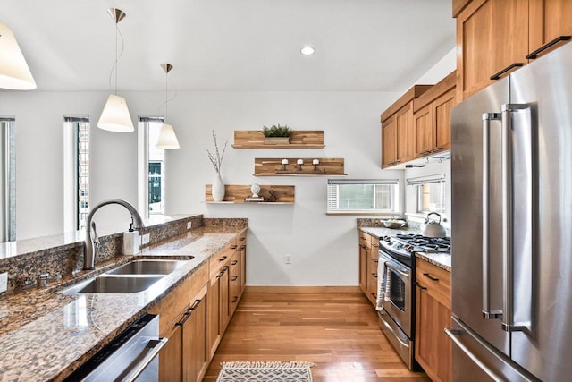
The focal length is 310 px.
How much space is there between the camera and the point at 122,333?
3.61ft

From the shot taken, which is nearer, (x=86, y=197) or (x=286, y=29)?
(x=286, y=29)

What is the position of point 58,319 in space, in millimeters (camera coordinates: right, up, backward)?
(-769, -435, -1062)

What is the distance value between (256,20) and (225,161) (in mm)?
2123

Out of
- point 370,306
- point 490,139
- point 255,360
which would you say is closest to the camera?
point 490,139

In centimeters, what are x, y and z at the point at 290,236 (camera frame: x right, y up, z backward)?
(7, -62, -426)

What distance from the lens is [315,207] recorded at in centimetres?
427

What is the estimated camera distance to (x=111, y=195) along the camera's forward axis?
13.8 feet

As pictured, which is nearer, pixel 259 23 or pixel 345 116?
pixel 259 23

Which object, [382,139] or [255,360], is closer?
[255,360]

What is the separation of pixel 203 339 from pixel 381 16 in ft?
8.76

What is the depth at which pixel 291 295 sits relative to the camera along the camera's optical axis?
4.11 metres

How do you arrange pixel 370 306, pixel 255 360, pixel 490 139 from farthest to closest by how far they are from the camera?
1. pixel 370 306
2. pixel 255 360
3. pixel 490 139

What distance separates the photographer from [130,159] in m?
4.23

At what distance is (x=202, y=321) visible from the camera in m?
2.05

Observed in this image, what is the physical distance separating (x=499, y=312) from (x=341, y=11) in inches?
85.1

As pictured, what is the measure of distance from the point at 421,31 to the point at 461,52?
0.99m

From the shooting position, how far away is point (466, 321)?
1512 millimetres

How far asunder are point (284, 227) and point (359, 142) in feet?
5.04

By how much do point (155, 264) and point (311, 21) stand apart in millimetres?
2154

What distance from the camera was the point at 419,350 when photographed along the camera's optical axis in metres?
2.27

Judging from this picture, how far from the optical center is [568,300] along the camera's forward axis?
96 centimetres

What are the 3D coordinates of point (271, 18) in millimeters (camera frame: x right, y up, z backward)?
(-114, 1335, -2430)
